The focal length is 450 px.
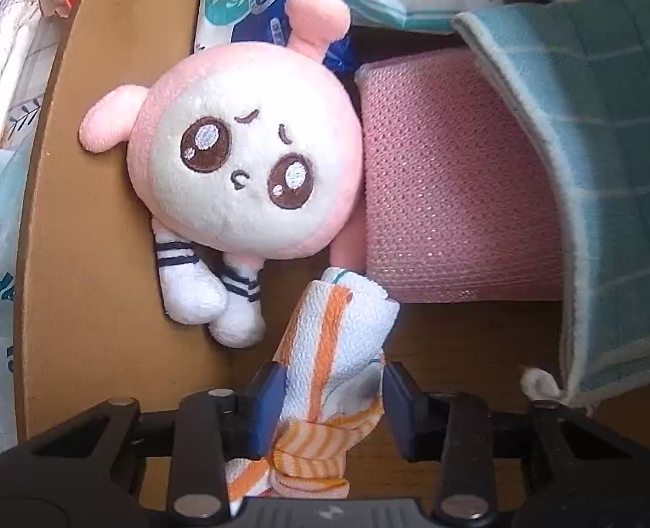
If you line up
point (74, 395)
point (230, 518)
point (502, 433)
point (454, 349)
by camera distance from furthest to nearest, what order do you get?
point (454, 349)
point (74, 395)
point (502, 433)
point (230, 518)

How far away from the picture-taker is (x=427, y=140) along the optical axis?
0.168m

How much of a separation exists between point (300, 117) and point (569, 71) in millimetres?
102

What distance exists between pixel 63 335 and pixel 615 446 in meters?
0.166

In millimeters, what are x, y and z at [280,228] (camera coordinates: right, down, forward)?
(-16, -13, 165)

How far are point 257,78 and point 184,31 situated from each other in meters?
0.110

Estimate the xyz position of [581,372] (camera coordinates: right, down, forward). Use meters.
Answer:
(0.082, 0.035, 0.127)

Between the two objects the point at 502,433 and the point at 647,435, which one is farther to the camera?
the point at 647,435

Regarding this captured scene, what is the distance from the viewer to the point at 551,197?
14.6 centimetres

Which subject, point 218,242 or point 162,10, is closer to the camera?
point 218,242

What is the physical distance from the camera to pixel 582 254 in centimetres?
12.1

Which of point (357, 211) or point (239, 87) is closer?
point (239, 87)

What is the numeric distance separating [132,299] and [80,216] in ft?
0.132

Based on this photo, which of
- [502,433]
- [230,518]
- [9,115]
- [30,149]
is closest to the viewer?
[230,518]

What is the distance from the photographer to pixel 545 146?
0.409ft

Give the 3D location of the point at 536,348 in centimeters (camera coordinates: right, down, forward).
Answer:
(8.1, 3.2, 16.0)

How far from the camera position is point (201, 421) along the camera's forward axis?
7.9cm

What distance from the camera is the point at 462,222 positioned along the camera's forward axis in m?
0.159

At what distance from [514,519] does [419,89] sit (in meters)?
0.159

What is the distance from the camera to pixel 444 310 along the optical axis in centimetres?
17.7

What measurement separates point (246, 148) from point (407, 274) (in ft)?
0.245

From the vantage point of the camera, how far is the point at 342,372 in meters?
0.128

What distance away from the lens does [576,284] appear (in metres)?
0.122
